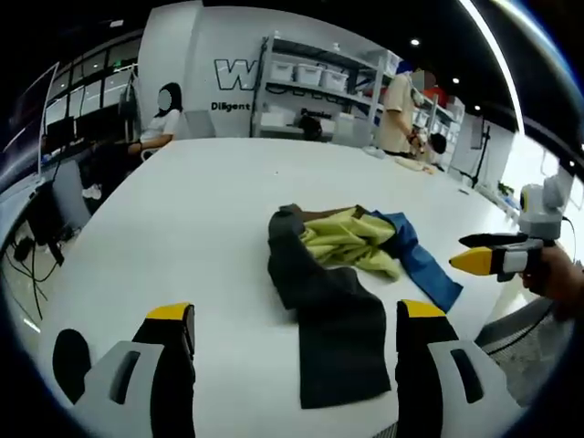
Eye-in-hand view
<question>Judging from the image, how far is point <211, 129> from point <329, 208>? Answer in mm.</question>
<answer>1981 millimeters</answer>
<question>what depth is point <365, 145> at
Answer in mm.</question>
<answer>2375 millimeters</answer>
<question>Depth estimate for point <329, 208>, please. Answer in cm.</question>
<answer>40.8 centimeters</answer>
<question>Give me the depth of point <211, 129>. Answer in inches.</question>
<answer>71.5 inches</answer>
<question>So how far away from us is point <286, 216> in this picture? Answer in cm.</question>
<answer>24.8 centimeters</answer>
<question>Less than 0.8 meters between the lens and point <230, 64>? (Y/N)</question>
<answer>N</answer>
